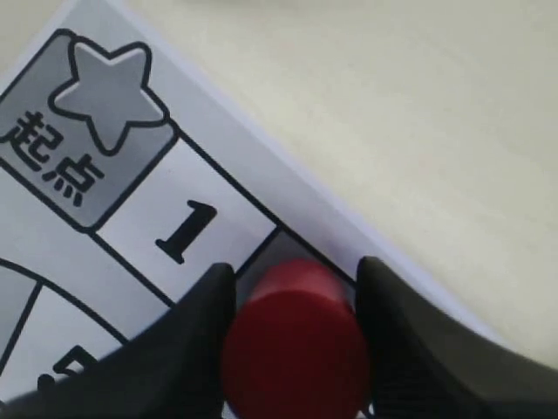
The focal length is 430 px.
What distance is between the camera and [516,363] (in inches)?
2.55

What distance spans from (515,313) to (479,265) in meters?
0.022

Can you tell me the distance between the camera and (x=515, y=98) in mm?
149

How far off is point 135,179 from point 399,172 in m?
0.091

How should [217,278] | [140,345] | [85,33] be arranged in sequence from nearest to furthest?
[140,345] < [217,278] < [85,33]

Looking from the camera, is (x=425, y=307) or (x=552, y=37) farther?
(x=552, y=37)

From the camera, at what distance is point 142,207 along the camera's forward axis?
0.148 metres

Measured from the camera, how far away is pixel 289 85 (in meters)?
0.147

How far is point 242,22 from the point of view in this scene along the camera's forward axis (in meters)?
0.145

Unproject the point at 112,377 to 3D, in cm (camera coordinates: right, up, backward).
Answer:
(-2.5, -2.7, -6.4)

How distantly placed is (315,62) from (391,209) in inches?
2.25

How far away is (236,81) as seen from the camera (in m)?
0.146

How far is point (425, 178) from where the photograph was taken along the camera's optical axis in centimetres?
15.0

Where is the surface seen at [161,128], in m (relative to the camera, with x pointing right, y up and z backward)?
(-0.040, 0.022, -0.146)

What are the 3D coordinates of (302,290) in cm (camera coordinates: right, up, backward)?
(0.5, -2.2, -9.5)

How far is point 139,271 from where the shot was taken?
5.89 inches

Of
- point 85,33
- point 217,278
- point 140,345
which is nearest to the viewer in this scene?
point 140,345

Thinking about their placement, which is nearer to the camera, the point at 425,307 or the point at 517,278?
the point at 425,307

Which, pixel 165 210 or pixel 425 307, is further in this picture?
pixel 165 210

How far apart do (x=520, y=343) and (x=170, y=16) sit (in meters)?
0.166

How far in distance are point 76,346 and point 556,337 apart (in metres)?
0.169

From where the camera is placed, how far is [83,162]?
14.7 cm

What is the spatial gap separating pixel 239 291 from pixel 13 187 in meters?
0.084
